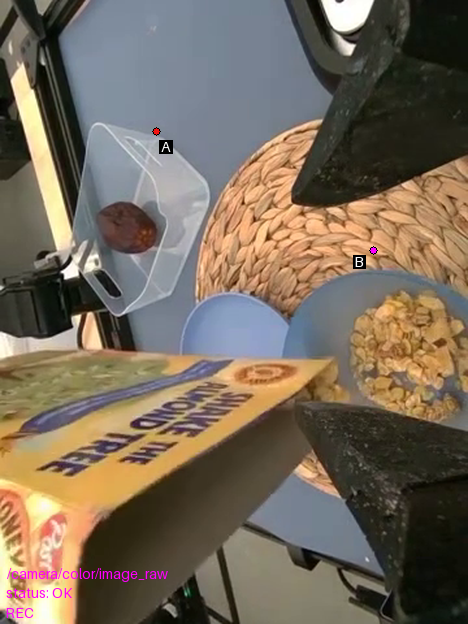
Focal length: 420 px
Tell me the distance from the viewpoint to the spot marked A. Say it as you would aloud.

twenty inches

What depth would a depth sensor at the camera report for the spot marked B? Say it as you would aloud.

fourteen inches

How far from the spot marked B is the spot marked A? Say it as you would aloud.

twelve inches

